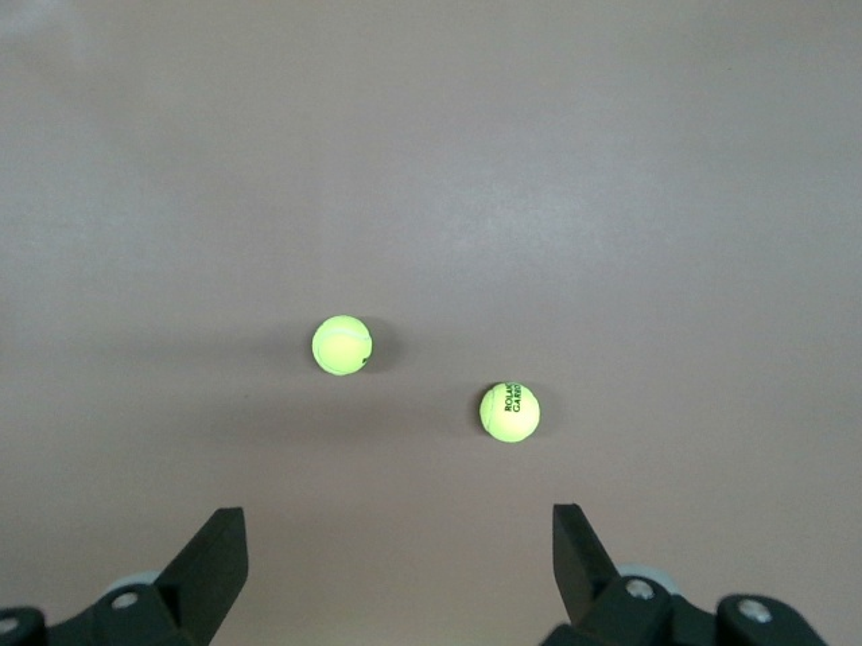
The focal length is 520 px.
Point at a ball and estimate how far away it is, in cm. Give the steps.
Location: (509, 407)
Edges: (509, 382), (509, 442)
Apparent size = 442 - 382 = 60 px
True size: about 6.7 cm
Depth = focal length * true size / apparent size = 520 * 6.7 / 60 = 58.1 cm
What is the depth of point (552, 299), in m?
0.628
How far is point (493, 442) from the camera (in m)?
0.650
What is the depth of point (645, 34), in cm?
59.3
